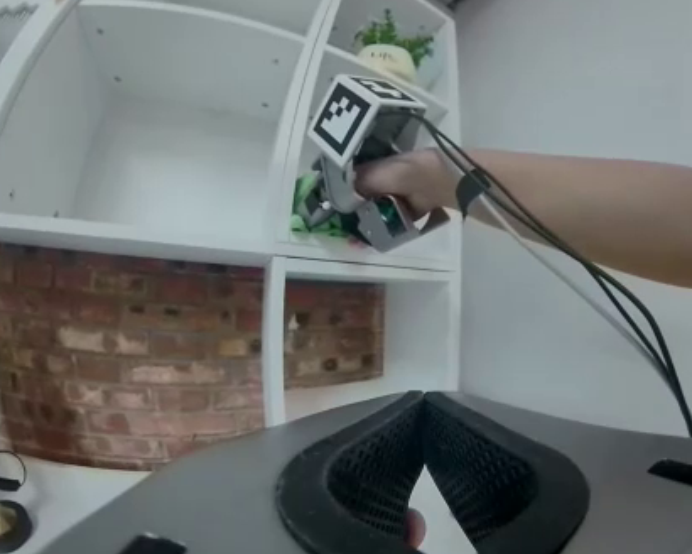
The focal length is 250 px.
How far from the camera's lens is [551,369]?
498mm

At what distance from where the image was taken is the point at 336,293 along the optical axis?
0.651m

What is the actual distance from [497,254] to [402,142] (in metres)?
0.589

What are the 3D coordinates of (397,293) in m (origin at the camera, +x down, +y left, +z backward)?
(0.036, -0.112, -0.555)

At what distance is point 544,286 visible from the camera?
0.534m

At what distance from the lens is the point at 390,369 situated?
58.0 cm

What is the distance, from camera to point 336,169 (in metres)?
0.233

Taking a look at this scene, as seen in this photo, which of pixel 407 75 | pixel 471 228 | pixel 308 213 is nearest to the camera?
pixel 308 213

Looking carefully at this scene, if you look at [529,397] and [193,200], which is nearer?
[193,200]

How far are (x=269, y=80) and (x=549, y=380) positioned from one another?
3.014ft

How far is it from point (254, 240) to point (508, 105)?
886 mm

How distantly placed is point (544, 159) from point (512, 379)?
0.678 metres

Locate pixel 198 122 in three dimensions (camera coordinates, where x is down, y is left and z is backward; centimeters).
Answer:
(-31.2, 32.5, -47.8)

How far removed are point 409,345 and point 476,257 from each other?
43.7cm

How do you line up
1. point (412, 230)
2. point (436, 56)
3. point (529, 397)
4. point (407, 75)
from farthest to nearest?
point (529, 397) → point (436, 56) → point (407, 75) → point (412, 230)

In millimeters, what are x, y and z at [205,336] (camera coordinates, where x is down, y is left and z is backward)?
(127, 307, -544)

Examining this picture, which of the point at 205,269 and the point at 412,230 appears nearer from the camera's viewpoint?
the point at 412,230

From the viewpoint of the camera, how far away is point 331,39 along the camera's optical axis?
0.444m

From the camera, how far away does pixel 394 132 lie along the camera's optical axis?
0.233 metres

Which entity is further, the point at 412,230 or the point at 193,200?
the point at 193,200

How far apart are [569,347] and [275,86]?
0.860 metres

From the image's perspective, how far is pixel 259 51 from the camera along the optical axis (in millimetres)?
333

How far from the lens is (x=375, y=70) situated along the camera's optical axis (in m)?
0.353
